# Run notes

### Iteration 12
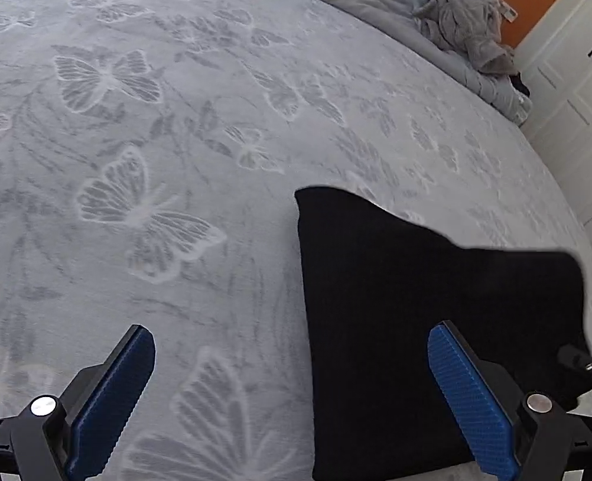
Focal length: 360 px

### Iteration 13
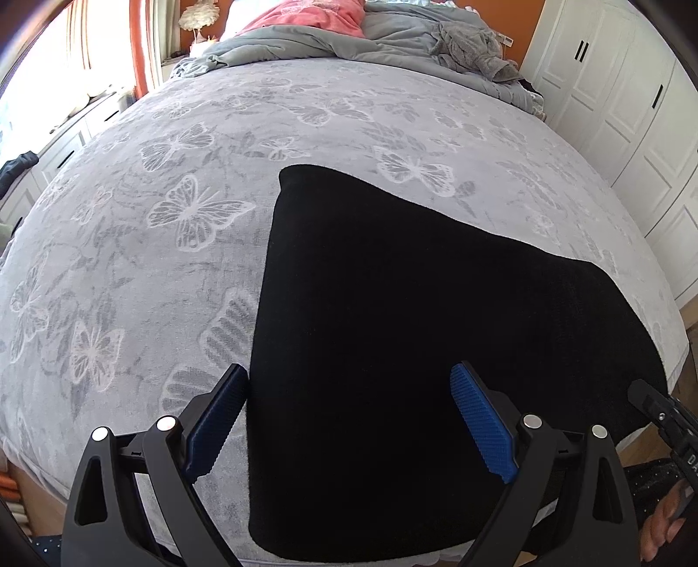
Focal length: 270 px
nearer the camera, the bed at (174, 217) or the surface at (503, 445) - The surface at (503, 445)
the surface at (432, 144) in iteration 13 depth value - 0.369 meters
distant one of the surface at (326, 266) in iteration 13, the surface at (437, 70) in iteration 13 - The surface at (437, 70) in iteration 13
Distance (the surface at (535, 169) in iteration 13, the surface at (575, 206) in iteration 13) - 0.116 meters
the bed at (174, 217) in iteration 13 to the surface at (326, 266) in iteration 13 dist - 0.188 meters
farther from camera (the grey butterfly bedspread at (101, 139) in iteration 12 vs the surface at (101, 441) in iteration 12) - The grey butterfly bedspread at (101, 139) in iteration 12
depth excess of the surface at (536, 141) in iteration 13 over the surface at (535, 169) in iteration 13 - 0.169 meters
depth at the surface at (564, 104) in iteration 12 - 1.696 meters
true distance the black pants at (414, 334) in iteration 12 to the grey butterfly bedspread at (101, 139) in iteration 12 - 0.297 meters
